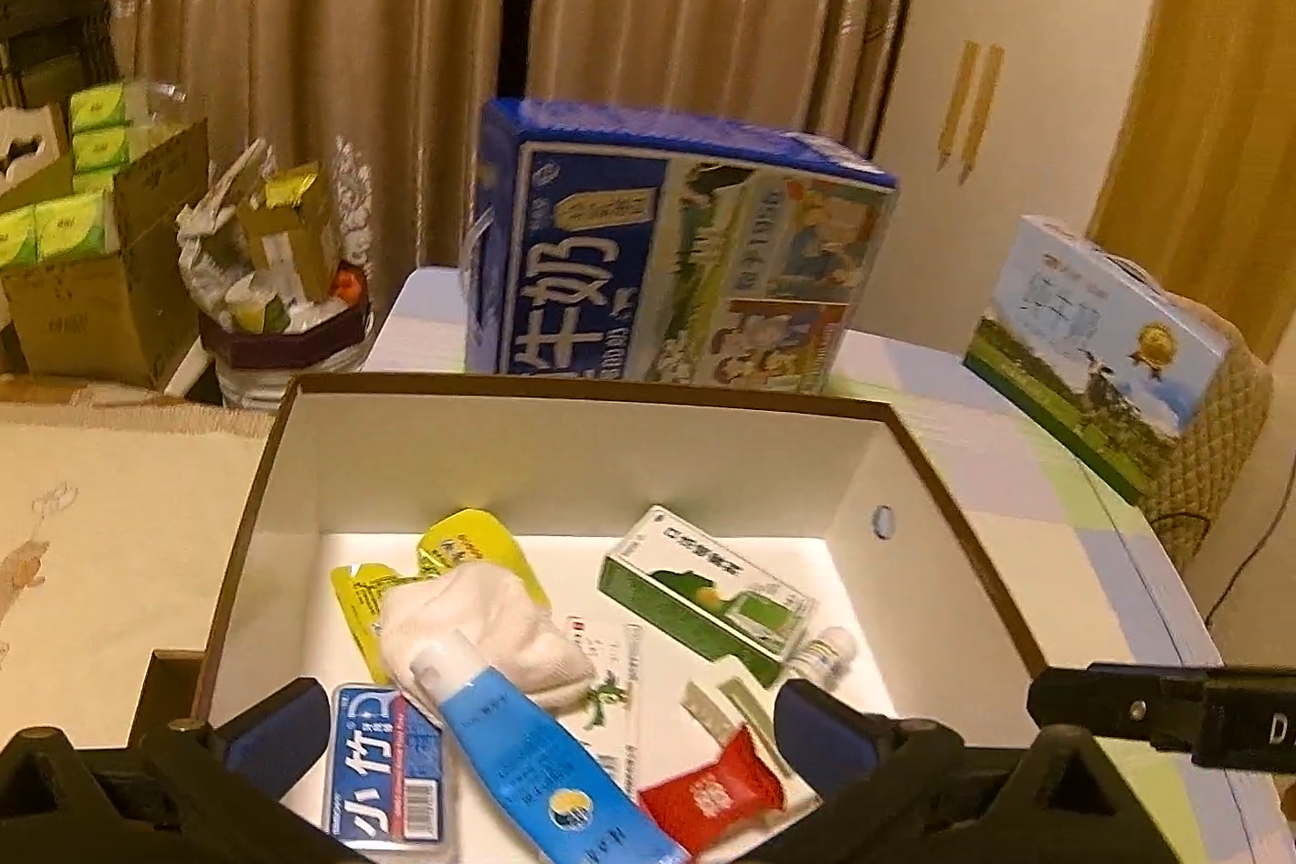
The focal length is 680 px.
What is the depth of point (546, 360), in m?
0.445
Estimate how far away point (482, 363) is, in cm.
46.4
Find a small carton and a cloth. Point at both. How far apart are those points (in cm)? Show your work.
Small carton: at (669, 572), depth ≈ 37.8 cm
Cloth: at (486, 601), depth ≈ 30.6 cm
Difference in the image plane ≈ 9.5 cm
Depth difference = 37.8 − 30.6 = 7.2 cm
Distance = √(difference in the image plane² + depth difference²) = √(9.5² + 7.2²) = 11.9 cm
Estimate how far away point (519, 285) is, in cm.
39.6
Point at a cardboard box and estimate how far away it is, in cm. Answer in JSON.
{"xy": [638, 242], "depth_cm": 39.5}
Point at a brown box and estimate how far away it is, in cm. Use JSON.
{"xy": [115, 317], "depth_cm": 88.6}
